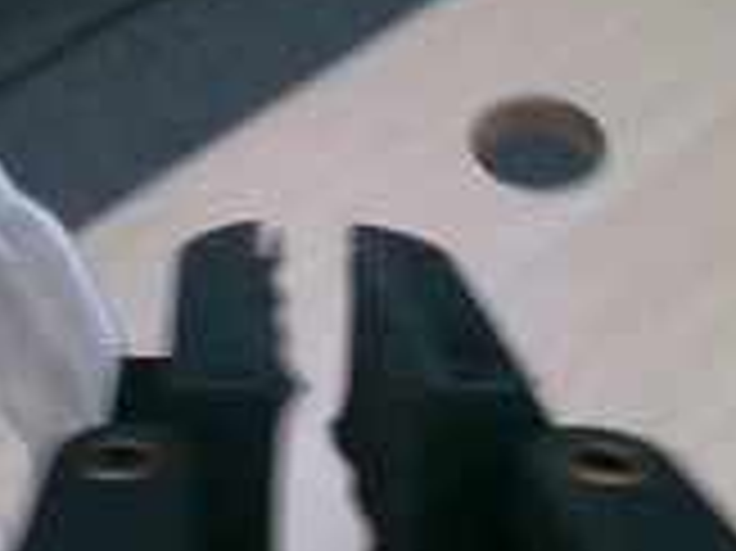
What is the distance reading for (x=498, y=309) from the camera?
342mm

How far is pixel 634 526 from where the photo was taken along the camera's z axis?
0.217 feet

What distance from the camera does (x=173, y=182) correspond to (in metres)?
0.38

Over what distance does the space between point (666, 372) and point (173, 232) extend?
0.17 metres

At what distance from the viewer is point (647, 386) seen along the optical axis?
12.75 inches

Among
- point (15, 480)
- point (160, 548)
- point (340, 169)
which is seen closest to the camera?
point (160, 548)

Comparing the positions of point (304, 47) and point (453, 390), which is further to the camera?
point (304, 47)

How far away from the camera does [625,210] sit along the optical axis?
1.201 feet

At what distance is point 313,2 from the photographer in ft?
4.57

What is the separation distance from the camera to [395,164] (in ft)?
1.25

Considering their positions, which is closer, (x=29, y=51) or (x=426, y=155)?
(x=426, y=155)

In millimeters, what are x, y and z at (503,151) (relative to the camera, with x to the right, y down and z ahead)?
(51, -49, 394)

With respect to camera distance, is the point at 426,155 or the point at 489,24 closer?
the point at 426,155

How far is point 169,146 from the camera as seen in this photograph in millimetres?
1234

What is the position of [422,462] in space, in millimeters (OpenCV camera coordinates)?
(4, 15, 80)

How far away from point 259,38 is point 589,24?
98.5 centimetres

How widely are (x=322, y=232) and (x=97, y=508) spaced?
0.978 ft

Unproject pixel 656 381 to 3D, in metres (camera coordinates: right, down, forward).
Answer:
(0.089, 0.033, 0.325)

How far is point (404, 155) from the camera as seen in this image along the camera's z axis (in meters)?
0.38

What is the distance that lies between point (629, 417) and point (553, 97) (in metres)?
0.14

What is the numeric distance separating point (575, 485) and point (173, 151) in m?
1.20

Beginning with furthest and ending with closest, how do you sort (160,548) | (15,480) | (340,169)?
(340,169) > (15,480) > (160,548)

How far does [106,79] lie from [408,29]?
38.40 inches
